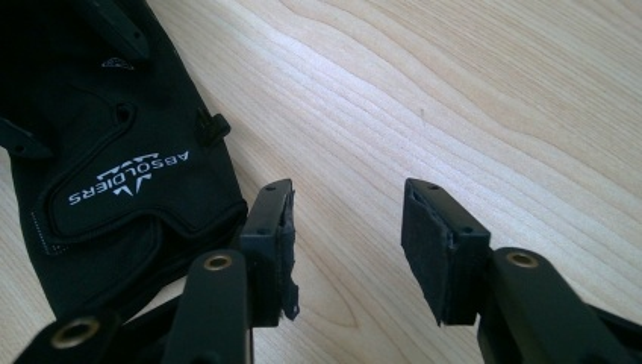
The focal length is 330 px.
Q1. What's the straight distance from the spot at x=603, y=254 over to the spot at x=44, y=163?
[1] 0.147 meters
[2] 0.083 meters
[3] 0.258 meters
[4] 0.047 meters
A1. 3

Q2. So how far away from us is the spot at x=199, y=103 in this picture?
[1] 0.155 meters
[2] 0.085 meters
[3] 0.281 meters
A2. 1

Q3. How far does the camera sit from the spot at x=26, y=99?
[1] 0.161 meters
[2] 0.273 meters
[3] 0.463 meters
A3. 1

